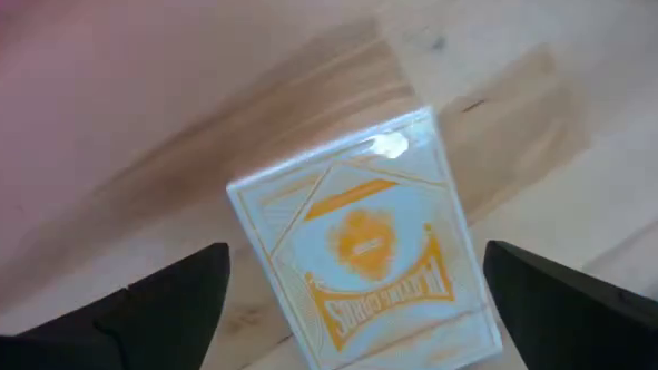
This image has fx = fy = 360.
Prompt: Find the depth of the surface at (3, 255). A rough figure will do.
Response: approx. 0.12 metres

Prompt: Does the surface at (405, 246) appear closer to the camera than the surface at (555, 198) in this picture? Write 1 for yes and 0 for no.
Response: 1

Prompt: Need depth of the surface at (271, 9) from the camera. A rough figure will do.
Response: approx. 0.11 metres

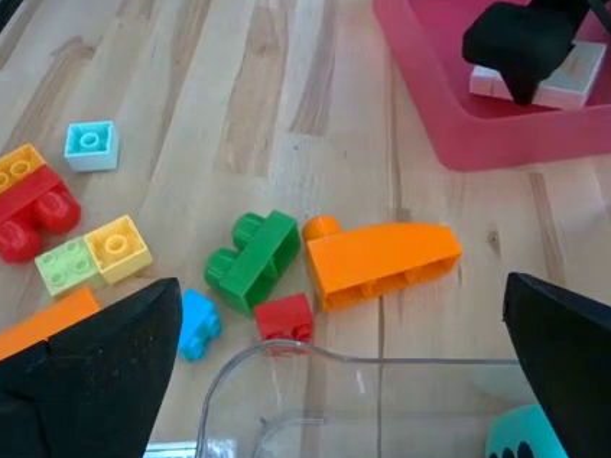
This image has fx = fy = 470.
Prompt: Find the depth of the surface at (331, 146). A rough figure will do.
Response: approx. 0.38 metres

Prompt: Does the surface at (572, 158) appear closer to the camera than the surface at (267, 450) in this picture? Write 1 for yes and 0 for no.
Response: 0

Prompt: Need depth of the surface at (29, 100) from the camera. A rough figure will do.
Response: approx. 0.40 metres

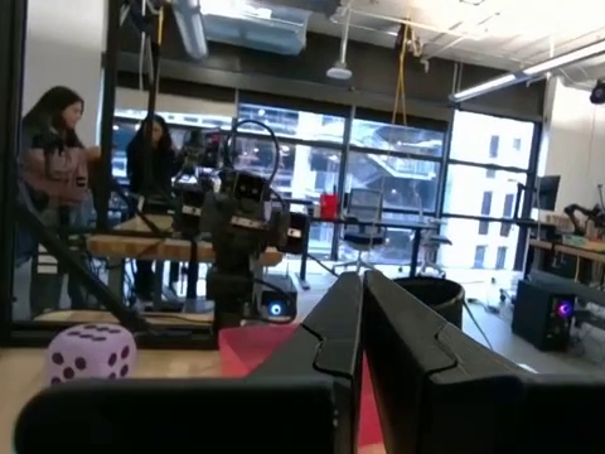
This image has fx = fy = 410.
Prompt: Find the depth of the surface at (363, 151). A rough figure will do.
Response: approx. 4.83 metres

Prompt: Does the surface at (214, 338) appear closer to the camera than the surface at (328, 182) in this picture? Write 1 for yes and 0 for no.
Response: 1

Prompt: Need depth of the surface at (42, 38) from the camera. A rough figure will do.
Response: approx. 3.42 metres

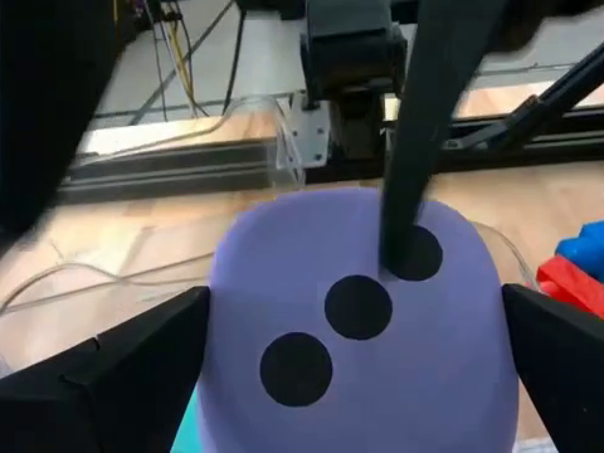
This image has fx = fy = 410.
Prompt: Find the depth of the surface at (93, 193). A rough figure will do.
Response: approx. 0.46 metres

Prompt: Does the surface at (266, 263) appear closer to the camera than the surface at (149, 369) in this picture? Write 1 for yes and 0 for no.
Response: 0

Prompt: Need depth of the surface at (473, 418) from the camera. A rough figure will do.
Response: approx. 0.09 metres

